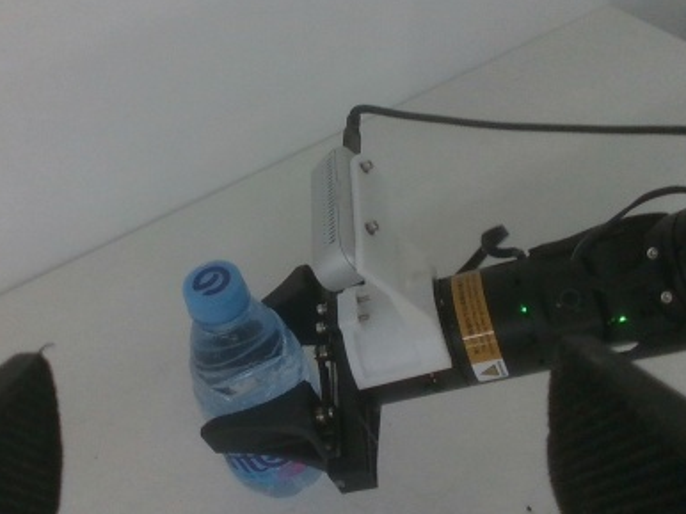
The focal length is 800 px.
Q1. In this wrist-cam shot, is the bottle at (240, 354) right of the fingers?
A1. nope

Q2. distance from camera to the bottle at (240, 354)?
A2. 39.4 centimetres

